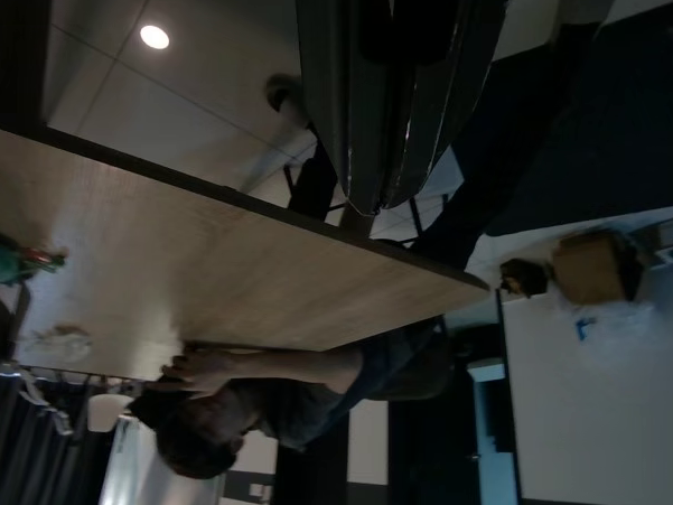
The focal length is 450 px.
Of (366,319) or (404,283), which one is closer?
(404,283)

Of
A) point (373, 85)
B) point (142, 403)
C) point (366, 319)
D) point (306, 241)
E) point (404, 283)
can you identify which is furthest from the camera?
point (142, 403)

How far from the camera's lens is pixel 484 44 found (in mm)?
69

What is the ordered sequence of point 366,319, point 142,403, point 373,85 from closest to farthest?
point 373,85 < point 366,319 < point 142,403

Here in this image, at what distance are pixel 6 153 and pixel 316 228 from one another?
0.24 metres

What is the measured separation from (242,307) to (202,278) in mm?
118

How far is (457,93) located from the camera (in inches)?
2.92

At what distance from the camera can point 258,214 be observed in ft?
1.29

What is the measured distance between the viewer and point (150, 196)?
373 mm

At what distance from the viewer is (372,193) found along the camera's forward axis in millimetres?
96

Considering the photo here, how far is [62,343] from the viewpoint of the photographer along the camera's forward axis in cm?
89.2

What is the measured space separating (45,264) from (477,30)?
57.0cm

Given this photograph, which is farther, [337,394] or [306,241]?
[337,394]

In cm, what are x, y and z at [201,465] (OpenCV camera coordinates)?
(-30.6, 48.0, 100.0)

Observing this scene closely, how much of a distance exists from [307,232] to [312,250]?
39 mm

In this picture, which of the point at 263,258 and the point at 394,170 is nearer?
the point at 394,170

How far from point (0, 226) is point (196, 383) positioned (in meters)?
0.50

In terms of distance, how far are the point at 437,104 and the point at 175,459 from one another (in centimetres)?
110.9

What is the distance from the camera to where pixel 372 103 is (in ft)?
0.24

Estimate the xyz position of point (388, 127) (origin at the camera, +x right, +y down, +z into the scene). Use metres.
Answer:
(0.009, -0.021, 0.078)

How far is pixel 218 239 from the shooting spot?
17.43 inches

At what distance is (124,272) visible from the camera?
53.6 centimetres

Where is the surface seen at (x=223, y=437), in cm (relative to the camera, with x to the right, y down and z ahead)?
(-25.9, 42.2, 101.6)
